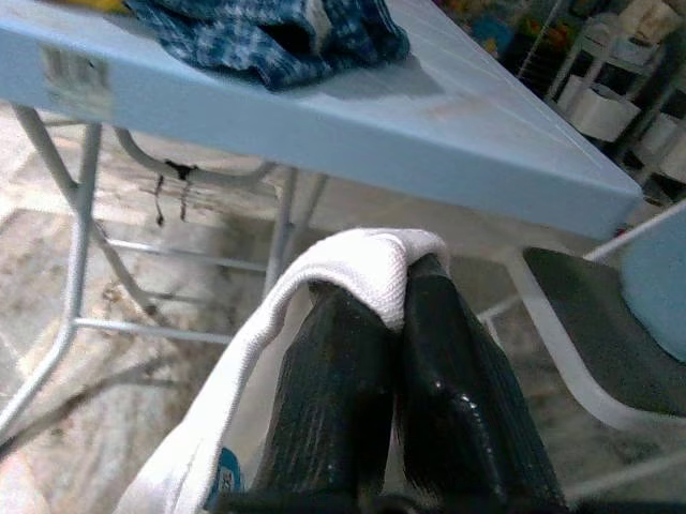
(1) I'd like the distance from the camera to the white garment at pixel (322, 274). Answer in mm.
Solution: Roughly 77 mm
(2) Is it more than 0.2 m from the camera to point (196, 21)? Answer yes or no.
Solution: Yes
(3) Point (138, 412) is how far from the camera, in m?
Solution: Roughly 0.840 m
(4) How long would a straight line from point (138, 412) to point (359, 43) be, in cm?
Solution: Roughly 80.6 cm
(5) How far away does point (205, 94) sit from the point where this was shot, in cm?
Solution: Roughly 25.3 cm
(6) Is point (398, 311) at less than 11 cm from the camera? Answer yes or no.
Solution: Yes
